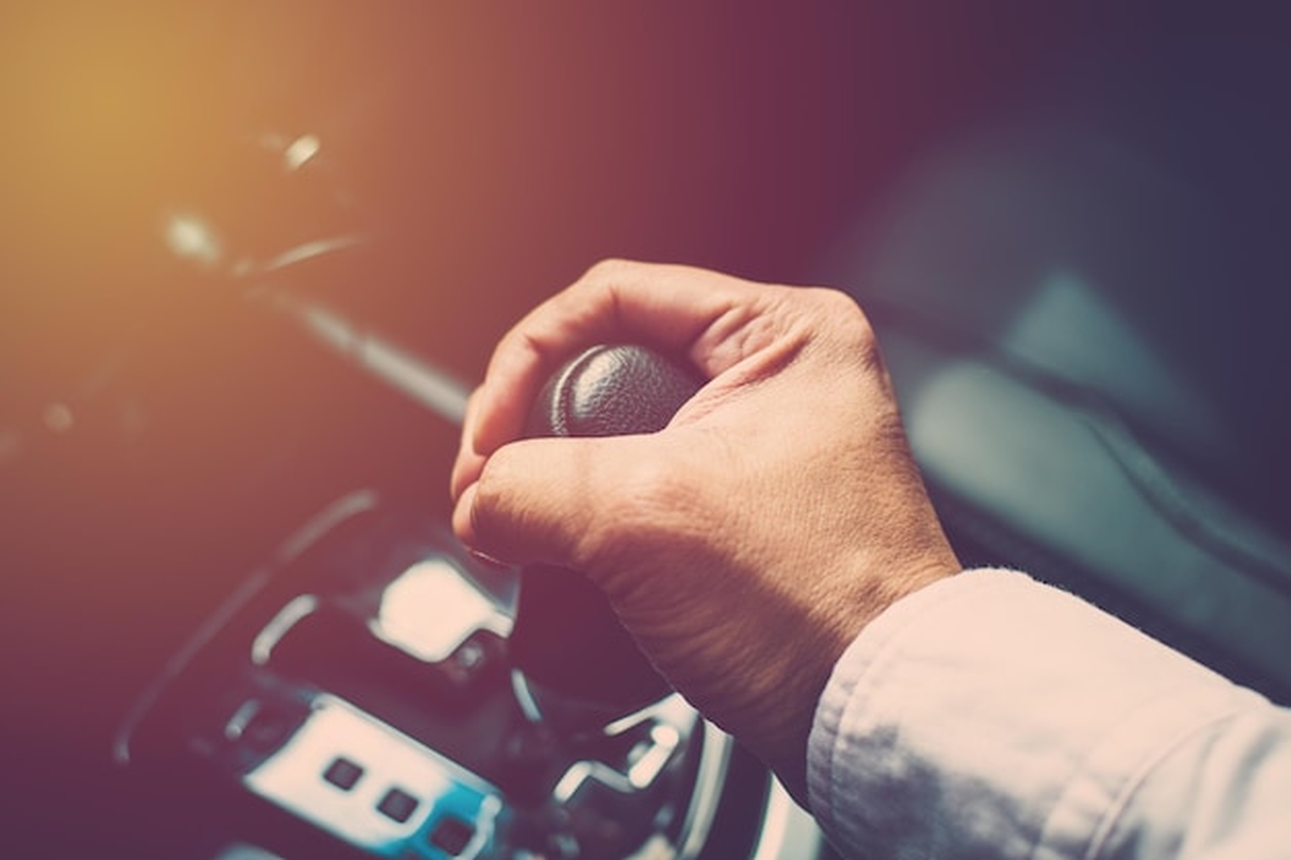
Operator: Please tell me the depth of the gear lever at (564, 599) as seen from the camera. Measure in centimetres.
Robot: 35.6
